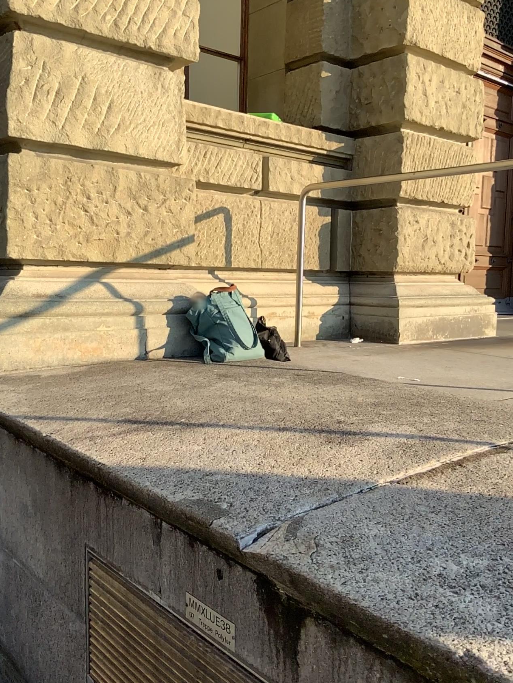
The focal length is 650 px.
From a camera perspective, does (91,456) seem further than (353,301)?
No

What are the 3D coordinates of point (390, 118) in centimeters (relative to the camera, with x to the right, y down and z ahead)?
(94, -156, 449)

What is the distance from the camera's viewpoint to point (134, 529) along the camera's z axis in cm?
166

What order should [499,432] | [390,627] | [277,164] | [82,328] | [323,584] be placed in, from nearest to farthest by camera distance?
1. [390,627]
2. [323,584]
3. [499,432]
4. [82,328]
5. [277,164]

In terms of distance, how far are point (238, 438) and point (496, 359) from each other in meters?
2.19

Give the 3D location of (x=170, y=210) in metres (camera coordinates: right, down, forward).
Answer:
(-0.43, -0.66, 3.24)

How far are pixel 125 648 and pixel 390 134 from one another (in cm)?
380

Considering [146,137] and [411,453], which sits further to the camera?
[146,137]

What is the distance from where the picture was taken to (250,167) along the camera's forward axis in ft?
13.5

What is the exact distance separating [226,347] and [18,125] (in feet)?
4.33

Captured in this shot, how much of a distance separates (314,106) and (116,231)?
227cm

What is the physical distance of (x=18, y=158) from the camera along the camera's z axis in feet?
8.86

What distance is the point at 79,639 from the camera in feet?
6.59

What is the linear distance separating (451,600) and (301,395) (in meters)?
1.30

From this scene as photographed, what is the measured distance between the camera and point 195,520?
49.1 inches

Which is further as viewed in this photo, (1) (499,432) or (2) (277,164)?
(2) (277,164)

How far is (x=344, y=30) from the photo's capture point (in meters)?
4.52

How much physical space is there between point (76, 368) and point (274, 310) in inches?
71.6

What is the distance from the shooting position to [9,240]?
2.75 meters

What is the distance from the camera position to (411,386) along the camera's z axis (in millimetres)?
2433

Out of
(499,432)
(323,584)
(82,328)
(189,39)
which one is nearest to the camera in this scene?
(323,584)

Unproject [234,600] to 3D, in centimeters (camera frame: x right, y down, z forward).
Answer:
(-4, 53, 135)

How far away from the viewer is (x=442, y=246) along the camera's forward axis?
4730 mm
